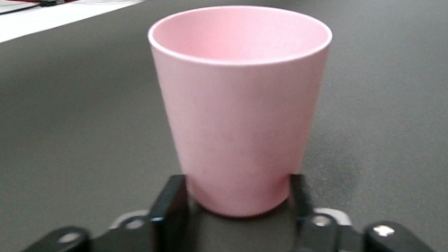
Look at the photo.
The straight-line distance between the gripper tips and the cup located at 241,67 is 8.3 centimeters.
